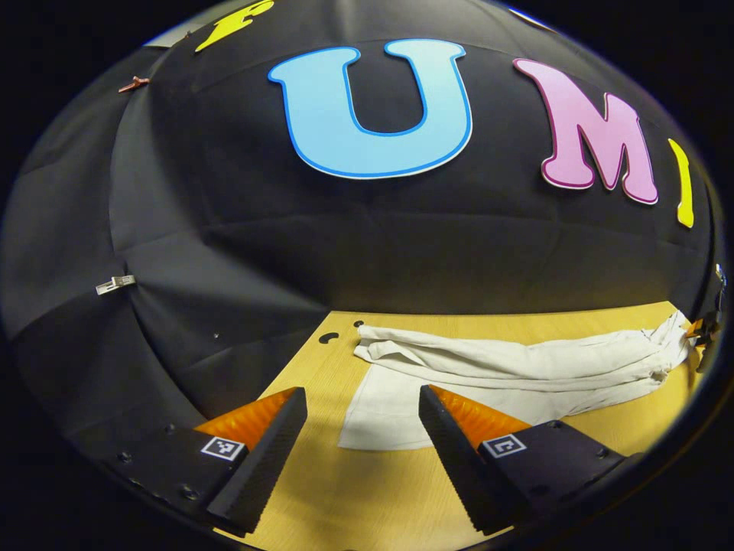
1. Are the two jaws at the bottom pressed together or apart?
The jaws are apart, with a clear gap between them.
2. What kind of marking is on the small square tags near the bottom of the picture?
They carry blocky black-and-white patterns, like coded markers.
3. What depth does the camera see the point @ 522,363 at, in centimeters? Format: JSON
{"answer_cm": 33.5}
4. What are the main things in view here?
Gripper fingers, pale cloth, wooden table, colourful letters, black backdrop, clips
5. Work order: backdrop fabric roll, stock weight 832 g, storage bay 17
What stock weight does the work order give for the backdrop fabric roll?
The work order gives a stock weight of 832 g.
